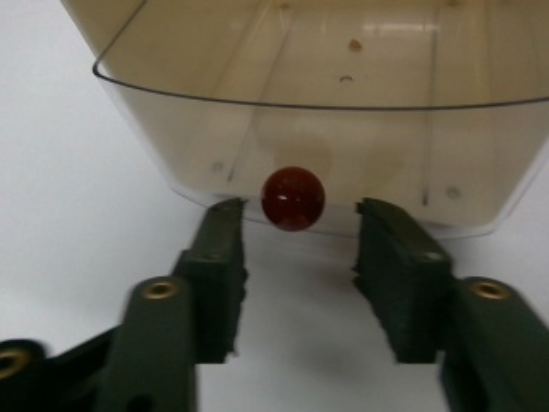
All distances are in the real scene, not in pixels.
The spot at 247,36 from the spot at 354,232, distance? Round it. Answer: 14 cm.
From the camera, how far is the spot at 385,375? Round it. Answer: 12 cm.
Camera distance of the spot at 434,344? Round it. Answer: 7 cm.
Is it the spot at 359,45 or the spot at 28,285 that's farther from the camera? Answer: The spot at 359,45.
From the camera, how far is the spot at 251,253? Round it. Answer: 15 cm.
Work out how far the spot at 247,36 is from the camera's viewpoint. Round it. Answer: 22 cm.
